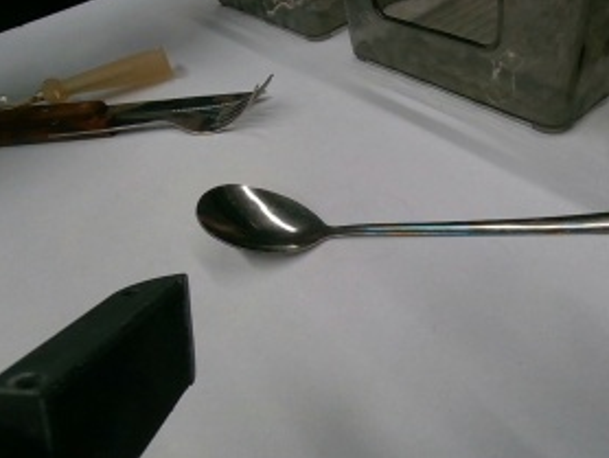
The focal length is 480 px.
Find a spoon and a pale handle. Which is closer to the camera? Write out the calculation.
Spoon: pixel (257, 220), depth ≈ 18.7 cm
Pale handle: pixel (139, 71), depth ≈ 31.3 cm
Compare the depths: 18.7 < 31.3
Closer to the camera: spoon
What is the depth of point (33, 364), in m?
0.060
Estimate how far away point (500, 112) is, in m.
0.229
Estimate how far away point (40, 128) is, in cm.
28.1
